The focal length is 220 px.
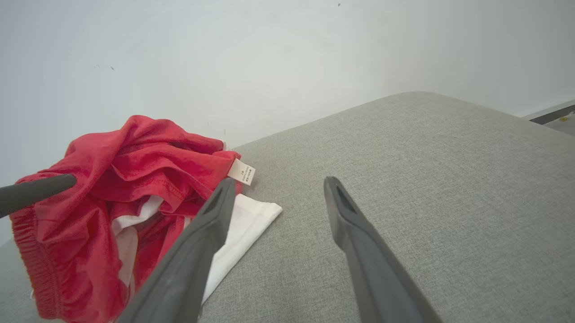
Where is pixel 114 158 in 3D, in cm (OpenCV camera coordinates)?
(-16.5, -2.1, 20.4)

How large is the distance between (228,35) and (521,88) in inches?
36.53

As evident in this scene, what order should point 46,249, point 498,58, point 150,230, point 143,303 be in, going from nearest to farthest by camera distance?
1. point 143,303
2. point 46,249
3. point 150,230
4. point 498,58

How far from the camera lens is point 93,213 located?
0.615 ft

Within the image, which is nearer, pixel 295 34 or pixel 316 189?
pixel 316 189

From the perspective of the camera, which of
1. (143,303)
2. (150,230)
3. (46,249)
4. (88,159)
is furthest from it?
(150,230)

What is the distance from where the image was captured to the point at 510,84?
678mm

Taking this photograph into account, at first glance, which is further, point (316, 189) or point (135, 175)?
point (316, 189)

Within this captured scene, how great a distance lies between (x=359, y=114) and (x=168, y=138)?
1.161ft

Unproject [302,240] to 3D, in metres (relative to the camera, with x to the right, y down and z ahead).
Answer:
(0.013, 0.060, 0.217)

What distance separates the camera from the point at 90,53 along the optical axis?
0.529 m

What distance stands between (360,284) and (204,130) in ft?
2.176

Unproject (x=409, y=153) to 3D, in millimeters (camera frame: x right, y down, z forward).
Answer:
(154, -34, 282)

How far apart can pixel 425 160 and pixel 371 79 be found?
1.514 ft

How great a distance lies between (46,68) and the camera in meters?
0.529

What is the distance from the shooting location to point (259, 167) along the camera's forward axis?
1.171 feet

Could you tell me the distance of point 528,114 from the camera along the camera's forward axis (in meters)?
0.725

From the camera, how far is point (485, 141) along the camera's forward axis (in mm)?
266

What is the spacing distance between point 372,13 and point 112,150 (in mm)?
655

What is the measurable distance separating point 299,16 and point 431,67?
0.406m

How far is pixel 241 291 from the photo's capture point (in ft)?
0.632

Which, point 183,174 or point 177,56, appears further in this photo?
point 177,56

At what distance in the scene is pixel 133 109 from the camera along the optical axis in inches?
23.61
